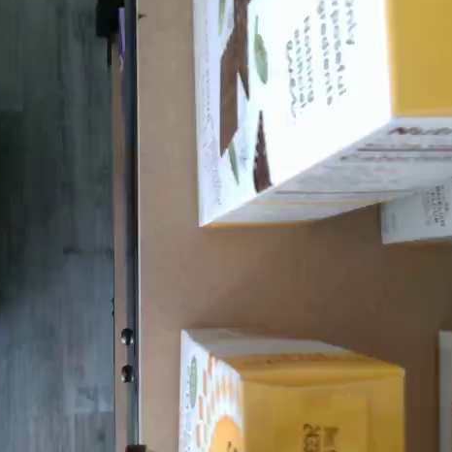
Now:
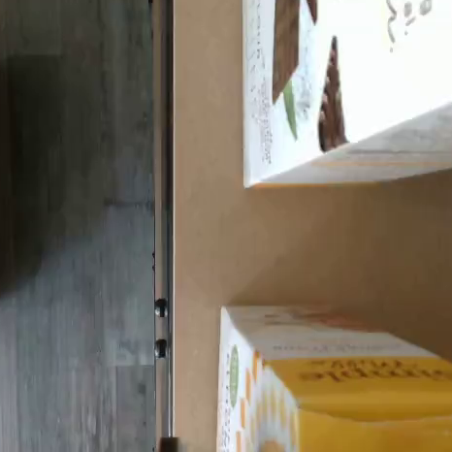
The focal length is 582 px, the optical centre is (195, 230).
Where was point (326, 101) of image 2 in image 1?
[257, 155]
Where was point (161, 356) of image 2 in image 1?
[127, 381]
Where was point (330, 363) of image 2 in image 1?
[267, 356]
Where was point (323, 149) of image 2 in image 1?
[257, 191]
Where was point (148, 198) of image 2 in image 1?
[107, 245]
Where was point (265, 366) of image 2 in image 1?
[217, 360]
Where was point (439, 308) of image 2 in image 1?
[365, 328]
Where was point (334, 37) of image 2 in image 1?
[260, 111]
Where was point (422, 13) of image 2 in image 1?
[309, 100]
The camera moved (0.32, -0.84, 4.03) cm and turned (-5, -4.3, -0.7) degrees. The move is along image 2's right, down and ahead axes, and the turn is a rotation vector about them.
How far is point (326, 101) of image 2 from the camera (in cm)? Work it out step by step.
Same point in image 1: (257, 155)
Lens distortion: small
Corrected for the turn = (257, 155) rotated by (5, 4.3, 0.7) degrees = (304, 103)
Shift in x = 304 - 326 = -22 px
Pixels from centre = 304 - 195 = 109 px
Depth = (focal length * move right - pixels from centre * move ahead) / shift = (582 * 0.32 - 109 * 4.03) / (-22) = (186.24 - 439.27) / (-22) = -253.03 / (-22) = 11.5 cm
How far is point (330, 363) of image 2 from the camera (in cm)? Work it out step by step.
Same point in image 1: (267, 356)
Lens distortion: small
Corrected for the turn = (267, 356) rotated by (5, 4.3, 0.7) degrees = (309, 306)
Shift in y = 306 - 363 = -57 px
Pixels from centre = 306 - 230 = 76 px
Depth = (focal length * move down - pixels from centre * move ahead) / shift = (582 * (-0.84) - 76 * 4.03) / (-57) = (-488.88 - 306.28) / (-57) = -795.16 / (-57) = 14.0 cm
